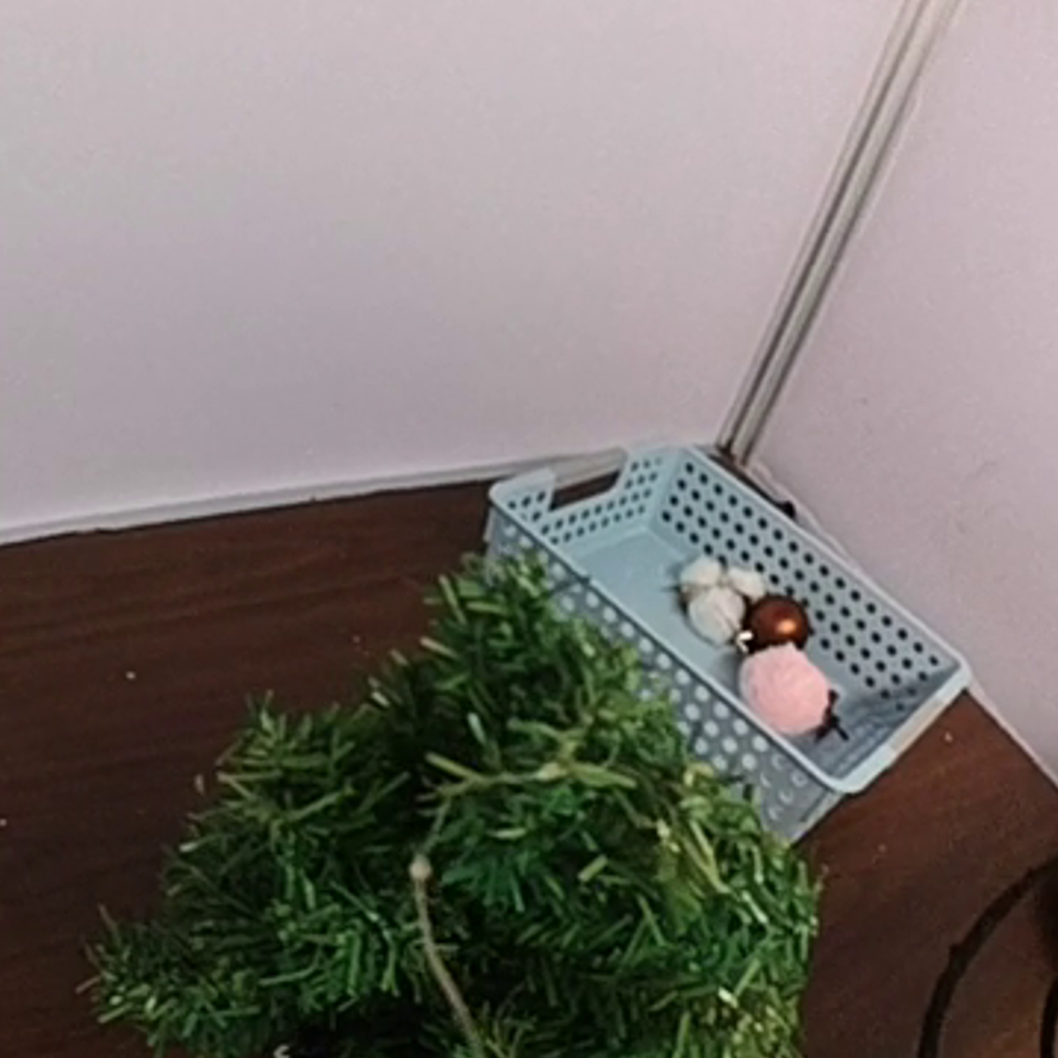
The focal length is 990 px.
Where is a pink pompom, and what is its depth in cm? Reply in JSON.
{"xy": [782, 685], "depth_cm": 63.7}
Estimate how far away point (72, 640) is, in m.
0.550
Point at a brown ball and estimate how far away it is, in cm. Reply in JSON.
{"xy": [776, 623], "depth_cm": 68.4}
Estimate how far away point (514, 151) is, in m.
0.635
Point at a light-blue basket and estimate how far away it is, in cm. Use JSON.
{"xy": [676, 508], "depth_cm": 77.0}
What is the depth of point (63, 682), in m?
0.525
